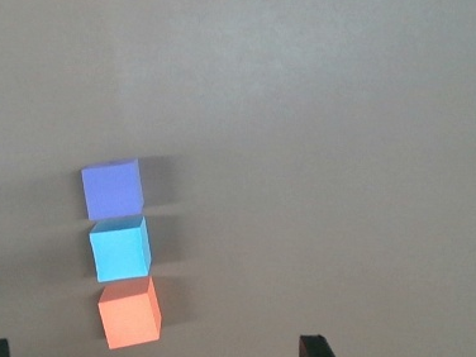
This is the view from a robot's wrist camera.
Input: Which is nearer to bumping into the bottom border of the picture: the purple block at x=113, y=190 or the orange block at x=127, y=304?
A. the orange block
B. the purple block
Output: A. the orange block
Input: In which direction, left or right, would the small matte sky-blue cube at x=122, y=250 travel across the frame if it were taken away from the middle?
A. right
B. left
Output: B. left
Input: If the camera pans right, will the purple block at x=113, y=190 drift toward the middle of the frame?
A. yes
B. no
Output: B. no
